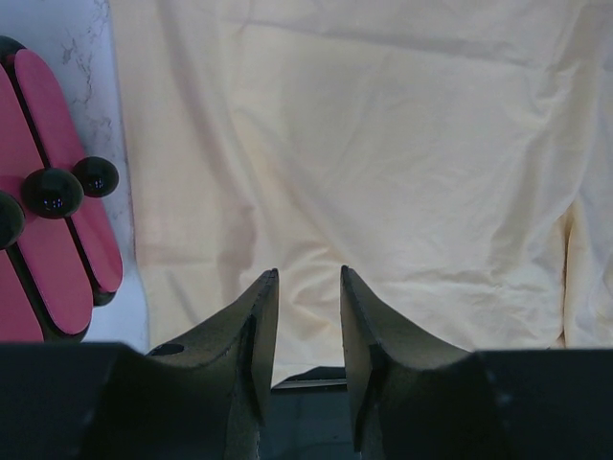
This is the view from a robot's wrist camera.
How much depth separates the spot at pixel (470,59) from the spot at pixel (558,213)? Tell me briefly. Close to 2.0 in.
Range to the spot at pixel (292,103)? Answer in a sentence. I'd say 12.5 in.
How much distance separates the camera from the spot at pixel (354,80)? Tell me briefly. Roughly 12.6 in.
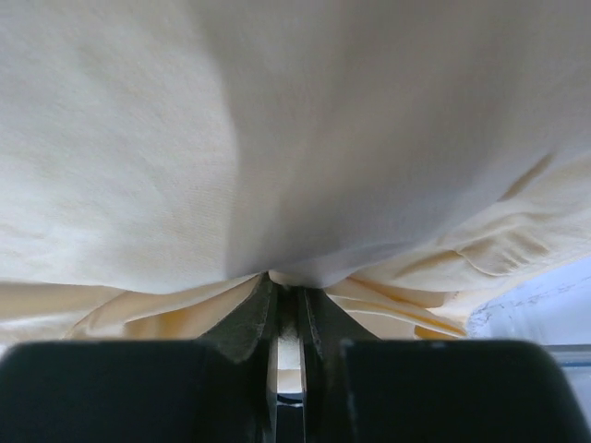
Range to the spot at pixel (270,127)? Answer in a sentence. I'd say 4.1 in.
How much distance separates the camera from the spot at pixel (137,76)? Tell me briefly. Roughly 3.7 in.
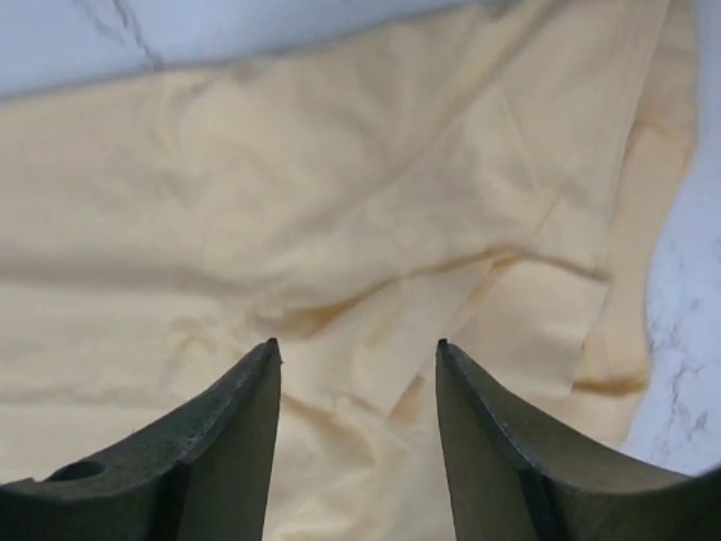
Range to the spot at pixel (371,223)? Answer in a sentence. I'd say 12.7 in.
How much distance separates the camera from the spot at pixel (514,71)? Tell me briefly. Roughly 11.4 in.
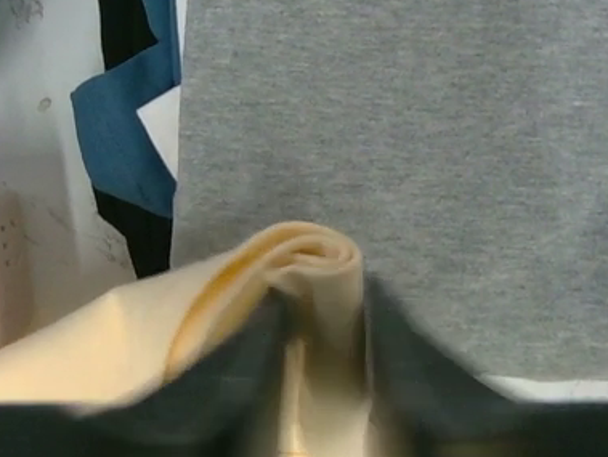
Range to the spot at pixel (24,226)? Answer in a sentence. I'd say 10.4 in.
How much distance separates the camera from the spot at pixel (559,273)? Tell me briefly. Roughly 7.7 in.
